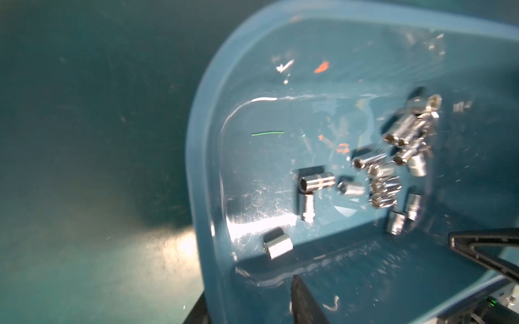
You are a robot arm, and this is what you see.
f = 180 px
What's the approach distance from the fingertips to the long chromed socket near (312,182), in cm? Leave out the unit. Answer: 5.9
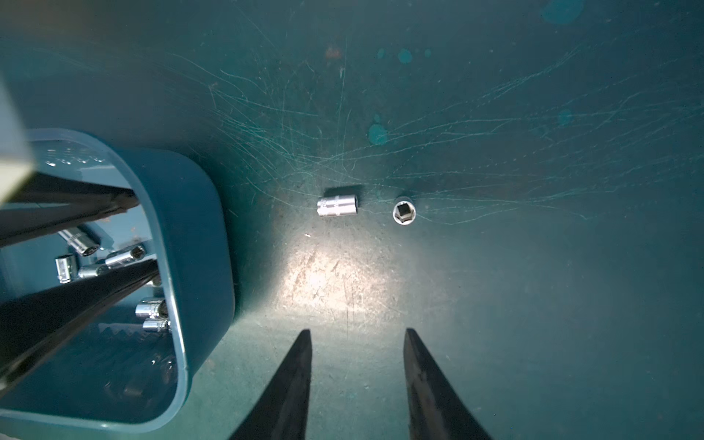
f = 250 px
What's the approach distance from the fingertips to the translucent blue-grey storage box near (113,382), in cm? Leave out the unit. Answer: 4.3
